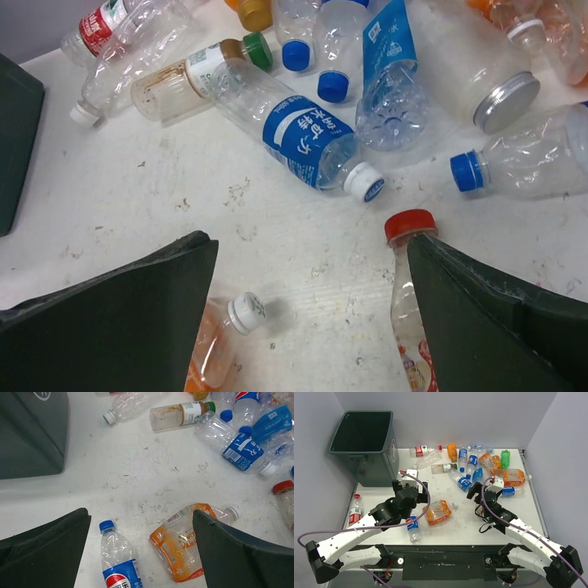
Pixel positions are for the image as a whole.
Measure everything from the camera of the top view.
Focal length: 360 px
[request] Which way is the red-capped bottle at (405, 294) from the gripper, left or right? Answer in a sentence.
[reply] With respect to the fingers, the red-capped bottle at (405, 294) is located on the right.
[request] How far past the fingertips, in the pointing direction, is the red-capped bottle at (405, 294)? Answer in a sentence.
[reply] Projected onto the approach axis, the distance from the fingertips to the red-capped bottle at (405, 294) comes to 2.9cm.
